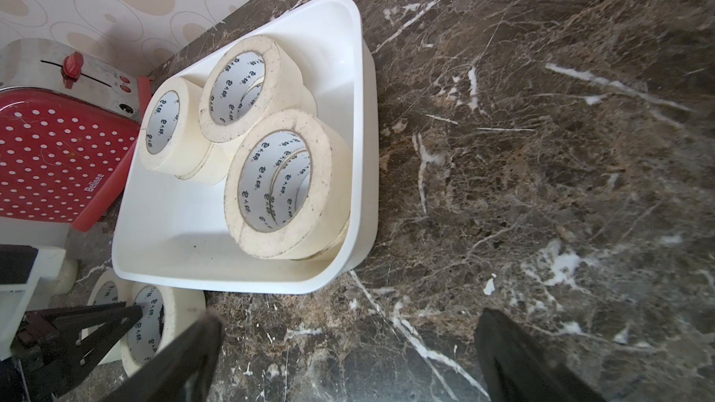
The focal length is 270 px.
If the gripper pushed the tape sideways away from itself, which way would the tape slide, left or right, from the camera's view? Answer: Left
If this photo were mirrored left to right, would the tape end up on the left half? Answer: No
